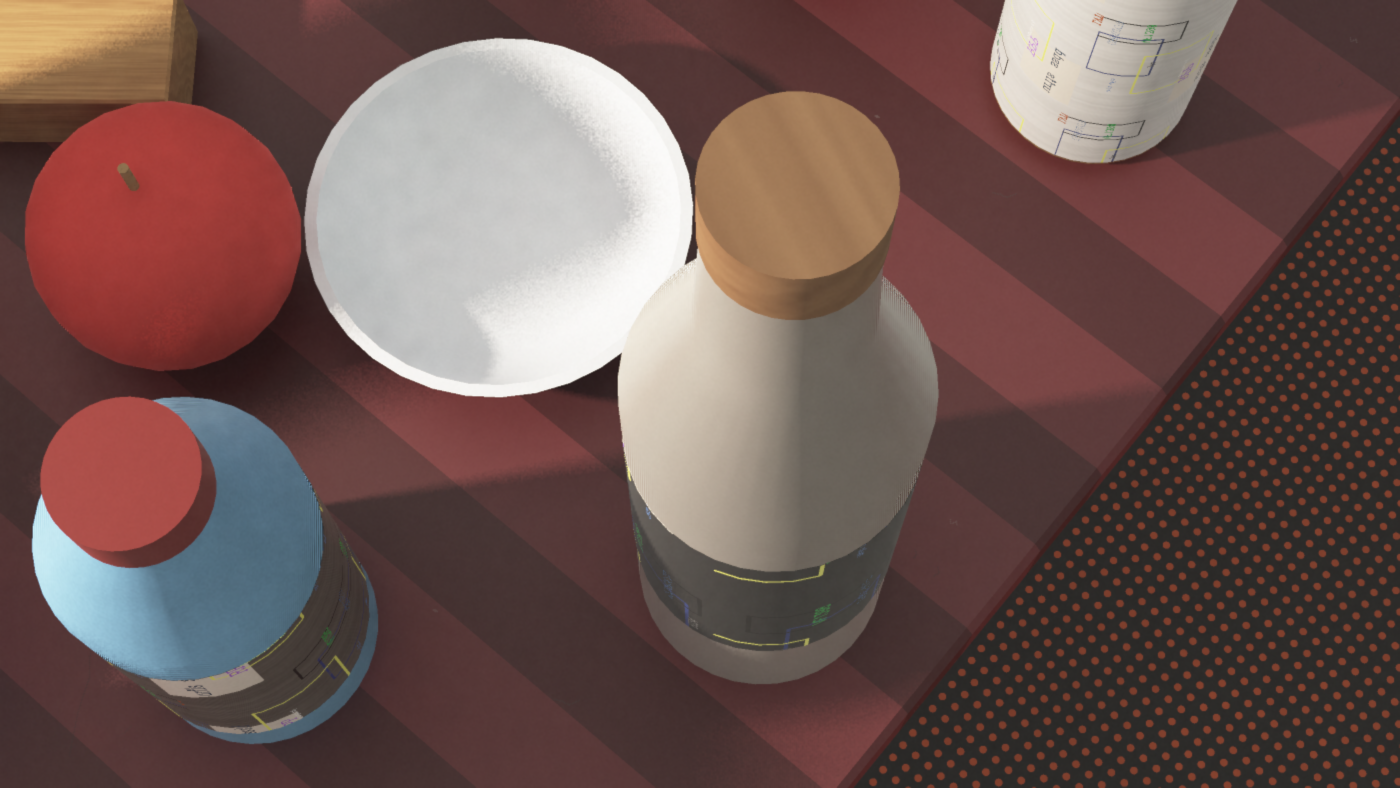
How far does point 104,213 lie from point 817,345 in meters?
0.23

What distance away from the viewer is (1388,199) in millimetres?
1262

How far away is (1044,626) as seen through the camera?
1184 mm

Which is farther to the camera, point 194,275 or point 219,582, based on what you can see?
point 194,275

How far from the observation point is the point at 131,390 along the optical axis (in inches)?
21.77

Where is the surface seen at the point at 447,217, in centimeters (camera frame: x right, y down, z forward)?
(-6.5, -4.6, 56.3)

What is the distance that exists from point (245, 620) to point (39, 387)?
14.9 centimetres

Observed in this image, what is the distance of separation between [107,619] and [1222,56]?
32.7cm

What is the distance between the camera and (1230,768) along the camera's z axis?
45.63 inches

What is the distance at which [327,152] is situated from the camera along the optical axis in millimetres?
545

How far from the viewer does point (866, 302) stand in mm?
341

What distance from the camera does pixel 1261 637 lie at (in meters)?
1.18

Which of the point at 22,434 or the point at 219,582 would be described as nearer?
the point at 219,582

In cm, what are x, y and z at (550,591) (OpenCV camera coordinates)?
(-3.7, 4.9, 53.6)

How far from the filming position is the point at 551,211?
56.4 centimetres

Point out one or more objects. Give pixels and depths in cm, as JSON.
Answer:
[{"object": "bowl", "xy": [496, 216], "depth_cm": 56.3}]

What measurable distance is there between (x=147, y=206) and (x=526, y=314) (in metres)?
0.10

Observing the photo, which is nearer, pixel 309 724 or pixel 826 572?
pixel 826 572
